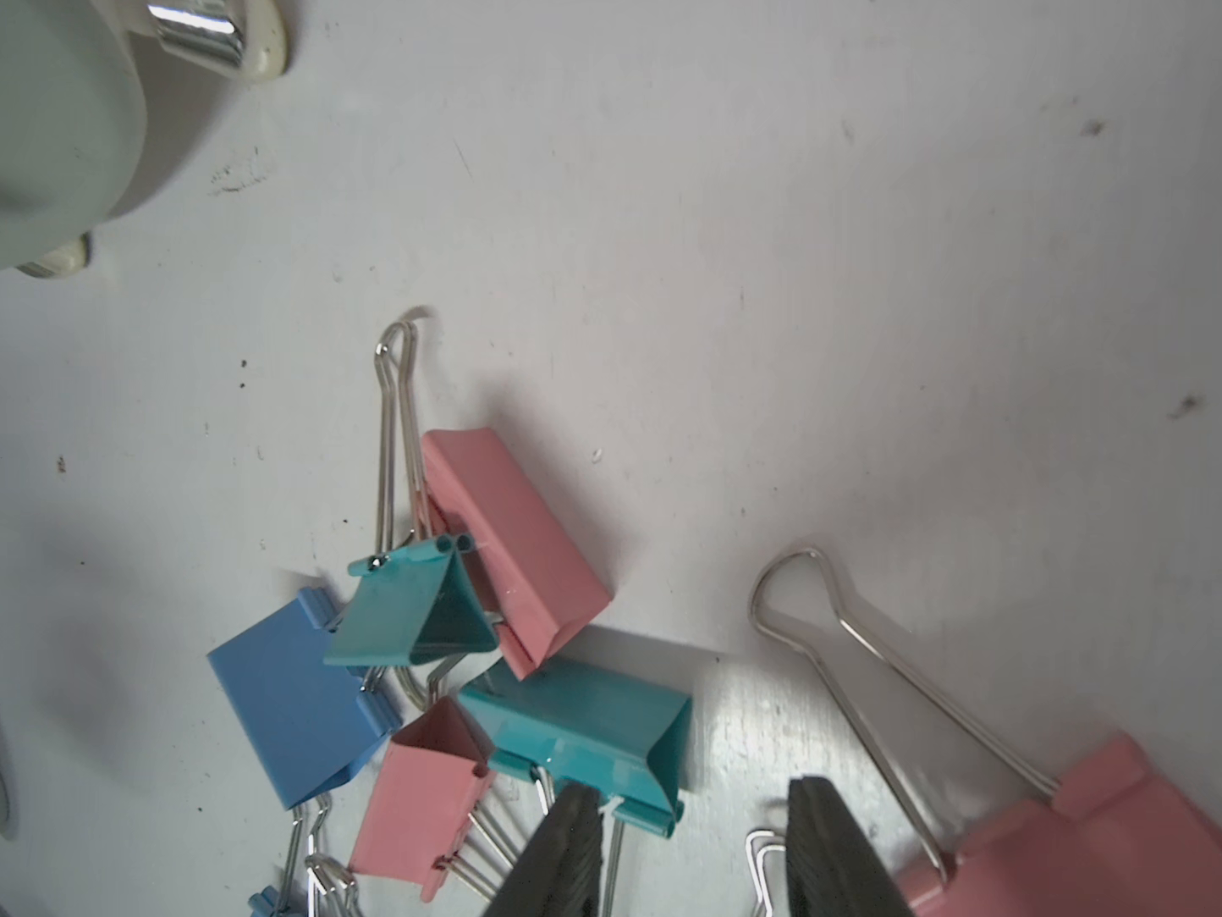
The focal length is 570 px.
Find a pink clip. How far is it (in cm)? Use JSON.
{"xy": [1104, 862], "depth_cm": 8.5}
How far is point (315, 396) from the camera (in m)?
0.165
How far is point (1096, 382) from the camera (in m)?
0.082
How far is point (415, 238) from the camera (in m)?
0.139
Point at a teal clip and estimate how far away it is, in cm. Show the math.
Pixel: (578, 727)
Edges: (464, 685), (683, 769)
Apparent size = sqrt((683 - 464)**2 + (769 - 685)**2) = 235 px
Real size ~ 5.0 cm
Depth = focal length * real size / apparent size = 570 * 5.0 / 235 = 12.1 cm
